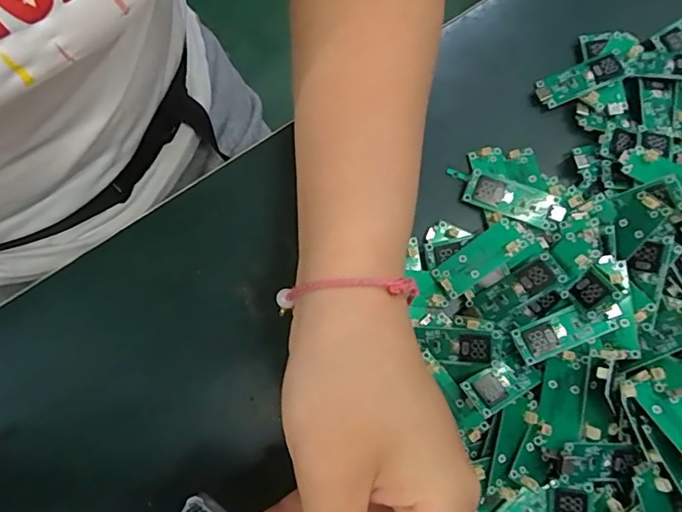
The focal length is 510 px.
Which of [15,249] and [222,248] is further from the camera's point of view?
[15,249]

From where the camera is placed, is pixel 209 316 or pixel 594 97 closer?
pixel 209 316

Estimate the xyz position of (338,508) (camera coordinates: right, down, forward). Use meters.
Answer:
(-0.001, 0.073, 0.145)

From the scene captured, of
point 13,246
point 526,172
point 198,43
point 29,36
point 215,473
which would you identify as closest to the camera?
point 29,36

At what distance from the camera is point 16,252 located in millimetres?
331

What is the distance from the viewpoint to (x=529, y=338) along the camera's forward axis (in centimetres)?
25.5

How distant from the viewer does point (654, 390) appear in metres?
0.25

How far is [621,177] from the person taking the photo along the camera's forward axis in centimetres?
27.7

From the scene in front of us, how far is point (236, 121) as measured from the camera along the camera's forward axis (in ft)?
1.40

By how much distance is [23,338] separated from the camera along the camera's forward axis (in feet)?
0.80

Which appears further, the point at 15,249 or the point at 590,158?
the point at 15,249

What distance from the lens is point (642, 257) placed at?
257 mm

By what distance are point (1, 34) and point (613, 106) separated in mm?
295

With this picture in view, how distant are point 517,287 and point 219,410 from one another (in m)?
0.16

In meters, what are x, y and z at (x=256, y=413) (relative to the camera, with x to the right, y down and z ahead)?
(-0.043, 0.079, 0.251)

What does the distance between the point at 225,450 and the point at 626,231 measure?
0.754 ft

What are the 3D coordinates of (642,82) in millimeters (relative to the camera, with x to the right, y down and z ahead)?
(172, -100, 301)

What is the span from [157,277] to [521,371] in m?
0.19

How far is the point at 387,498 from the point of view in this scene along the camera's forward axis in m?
0.15

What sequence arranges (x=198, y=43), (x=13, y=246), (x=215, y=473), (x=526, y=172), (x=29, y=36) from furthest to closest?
(x=198, y=43)
(x=13, y=246)
(x=526, y=172)
(x=215, y=473)
(x=29, y=36)

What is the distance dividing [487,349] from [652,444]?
0.291 feet

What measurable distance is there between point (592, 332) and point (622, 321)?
1.5 centimetres

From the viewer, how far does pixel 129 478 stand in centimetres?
24.0
